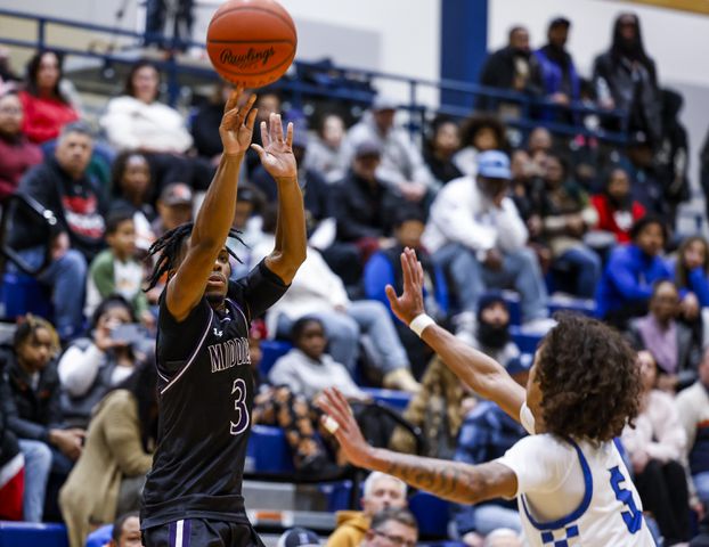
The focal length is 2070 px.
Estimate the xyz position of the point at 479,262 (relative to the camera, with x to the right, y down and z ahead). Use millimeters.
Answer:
(953, -83, 15785)

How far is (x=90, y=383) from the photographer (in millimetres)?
11459

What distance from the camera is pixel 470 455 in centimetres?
1171

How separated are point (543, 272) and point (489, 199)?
1.98m

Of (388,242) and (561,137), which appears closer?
(388,242)

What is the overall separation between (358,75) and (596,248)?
11.3ft

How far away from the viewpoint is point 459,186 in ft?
53.0

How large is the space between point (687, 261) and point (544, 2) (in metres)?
9.00

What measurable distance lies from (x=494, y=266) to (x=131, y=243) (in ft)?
12.6

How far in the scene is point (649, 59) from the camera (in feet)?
71.2

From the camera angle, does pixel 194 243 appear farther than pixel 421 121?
No

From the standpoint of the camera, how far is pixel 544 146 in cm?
1923

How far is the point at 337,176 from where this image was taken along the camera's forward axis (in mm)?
17370

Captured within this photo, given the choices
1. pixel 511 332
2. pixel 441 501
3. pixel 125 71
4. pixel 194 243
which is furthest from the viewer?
pixel 125 71

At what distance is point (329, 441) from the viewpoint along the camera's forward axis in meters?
12.0

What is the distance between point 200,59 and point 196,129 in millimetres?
3230

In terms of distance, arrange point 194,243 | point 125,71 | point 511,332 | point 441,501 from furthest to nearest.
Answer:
point 125,71
point 511,332
point 441,501
point 194,243

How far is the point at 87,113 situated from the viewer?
18661 mm

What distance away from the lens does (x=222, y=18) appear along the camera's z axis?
21.8 feet

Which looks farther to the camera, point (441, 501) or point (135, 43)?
point (135, 43)

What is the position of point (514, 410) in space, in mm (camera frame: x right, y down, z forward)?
(537, 460, 6930)

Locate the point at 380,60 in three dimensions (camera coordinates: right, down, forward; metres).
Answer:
(0.30, -2.48, 24.07)

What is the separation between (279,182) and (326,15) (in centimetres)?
1737
